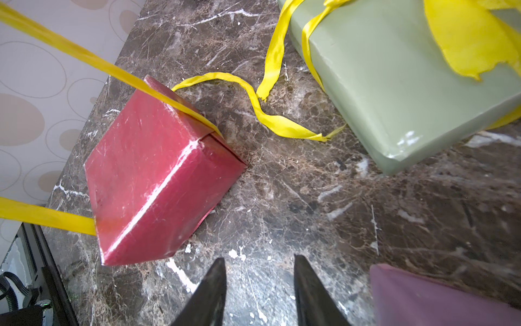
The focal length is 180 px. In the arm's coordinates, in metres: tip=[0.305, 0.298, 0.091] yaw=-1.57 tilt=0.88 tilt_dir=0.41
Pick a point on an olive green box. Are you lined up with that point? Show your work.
Olive green box: at (409, 106)
Going straight down, the gripper lands at: (299, 250)
Offset right in the picture ~ 0.082 m
Offset up in the picture ~ 0.076 m
Picture right, in the arm's axes = (cos(yaw), sin(yaw)) = (cos(-1.57), sin(-1.57)) = (0.001, -1.000)
Picture up, in the arm's axes = (-sin(yaw), cos(yaw)) = (1.000, 0.001)
Move = offset right * picture right + offset up * picture up = 0.082 * (0.001, -1.000) + 0.076 * (1.000, 0.001) = (0.076, -0.082) m
New position = tip + move = (0.305, 0.298) + (0.076, -0.082) = (0.381, 0.216) m
Distance to move = sqrt(0.076**2 + (-0.082)**2) = 0.112 m
Lined up (within 0.02 m)? 0.112 >= 0.02, so no
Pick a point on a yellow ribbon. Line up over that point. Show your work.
Yellow ribbon: at (288, 129)
Going straight down, the gripper lands at: (299, 250)
Offset right in the picture ~ -0.001 m
Offset up in the picture ~ 0.109 m
Picture right, in the arm's axes = (cos(yaw), sin(yaw)) = (cos(-1.57), sin(-1.57)) = (0.001, -1.000)
Picture up, in the arm's axes = (-sin(yaw), cos(yaw)) = (1.000, 0.001)
Move = offset right * picture right + offset up * picture up = -0.001 * (0.001, -1.000) + 0.109 * (1.000, 0.001) = (0.109, 0.001) m
New position = tip + move = (0.305, 0.298) + (0.109, 0.001) = (0.414, 0.299) m
Distance to move = sqrt(0.109**2 + 0.001**2) = 0.109 m
Already lined up (within 0.02 m)? 0.109 >= 0.02, so no
